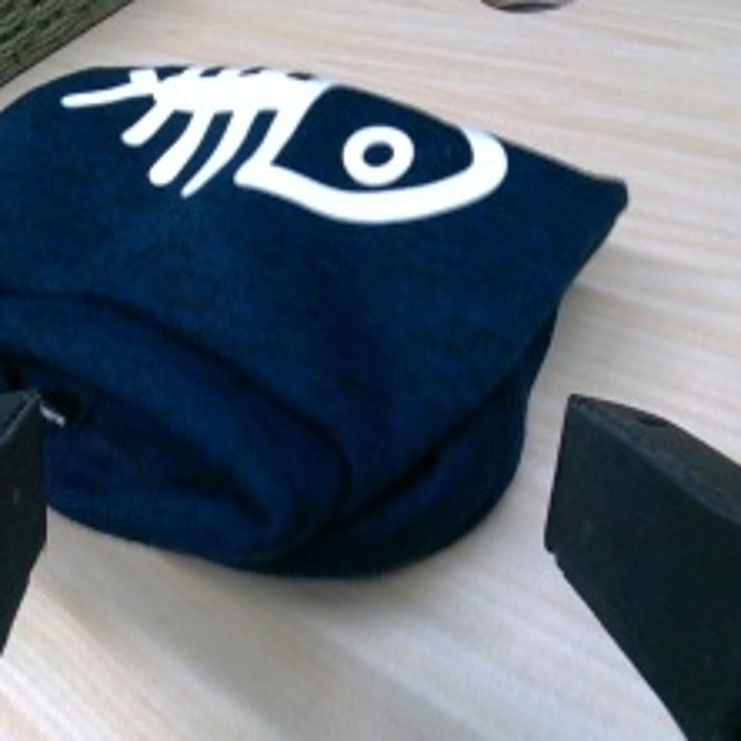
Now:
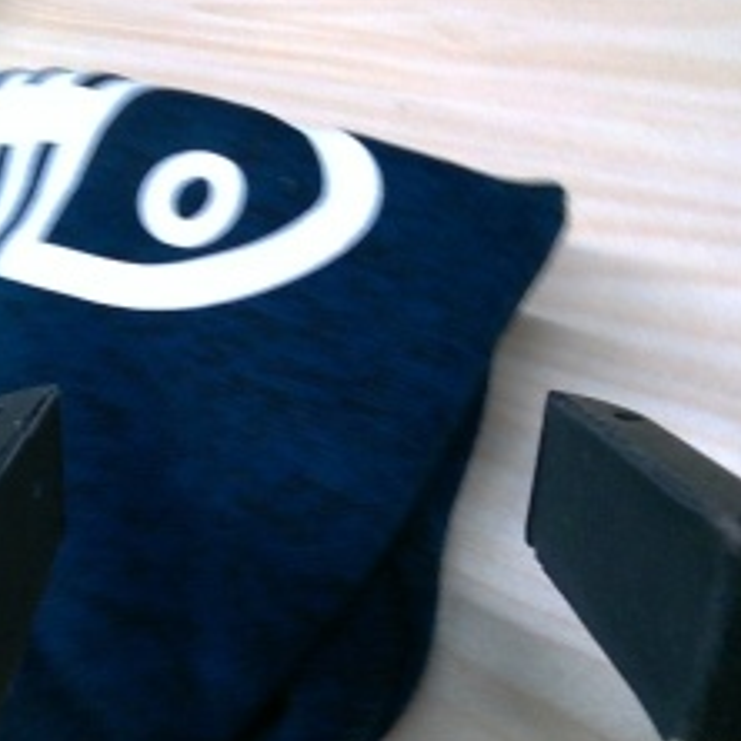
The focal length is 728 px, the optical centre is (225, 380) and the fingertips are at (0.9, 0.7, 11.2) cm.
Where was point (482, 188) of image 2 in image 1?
[575, 173]
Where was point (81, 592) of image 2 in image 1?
[314, 365]
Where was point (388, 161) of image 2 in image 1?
[512, 150]
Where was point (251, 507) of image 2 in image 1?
[419, 338]
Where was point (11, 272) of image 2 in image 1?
[252, 181]
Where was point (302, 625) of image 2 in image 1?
[456, 403]
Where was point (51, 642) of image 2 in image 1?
[292, 386]
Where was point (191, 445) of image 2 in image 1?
[376, 302]
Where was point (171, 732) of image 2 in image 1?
[377, 449]
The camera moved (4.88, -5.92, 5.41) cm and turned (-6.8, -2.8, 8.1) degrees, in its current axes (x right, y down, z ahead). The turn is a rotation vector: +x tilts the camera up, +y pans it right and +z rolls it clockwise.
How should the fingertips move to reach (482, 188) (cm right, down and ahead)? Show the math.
Same point in image 1: (575, 173)
Lens distortion: small
Corrected for the turn = (575, 173) rotated by (6.8, 2.8, -8.1) degrees = (596, 15)
Parallax in y = 15 - 188 = -173 px
Pixels from centre = 15 - 380 = -365 px
Depth = (focal length * move down - pixels from centre * move ahead) / parallax = (728 * (-5.92) - (-365) * 5.41) / (-173) = (-4309.76 - (-1974.65)) / (-173) = -2335.11 / (-173) = 13.5 cm
Right of the camera = (x - centre x) * depth / focal length = (482 - 225) * 13.5 / 728 = 4.8 cm
Down from the camera = (y - centre y) * depth / focal length = (188 - 380) * 13.5 / 728 = -3.6 cm
From the fingertips = (right, down, depth) - fingertips = (4.8, -3.6, 13.5) - (0.9, 0.7, 11.2) = (3.9, -4.3, 2.3) cm
Would the fingertips close on that exact spot? no
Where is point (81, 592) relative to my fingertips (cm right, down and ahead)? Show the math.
Same point in image 1: (314, 365)
Lens distortion: small
Corrected for the turn = (314, 365) rotated by (6.8, 2.8, -8.1) degrees = (342, 263)
Parallax in y = 263 - 592 = -329 px
Pixels from centre = 263 - 380 = -117 px
Depth = (focal length * move down - pixels from centre * move ahead) / parallax = (728 * (-5.92) - (-117) * 5.41) / (-329) = (-4309.76 - (-632.97)) / (-329) = -3676.79 / (-329) = 11.2 cm
Right of the camera = (x - centre x) * depth / focal length = (81 - 225) * 11.2 / 728 = -2.2 cm
Down from the camera = (y - centre y) * depth / focal length = (592 - 380) * 11.2 / 728 = 3.3 cm
From the fingertips = (right, down, depth) - fingertips = (-2.2, 3.3, 11.2) - (0.9, 0.7, 11.2) = (-3.1, 2.6, 0.0) cm
Would the fingertips close on that exact spot? no
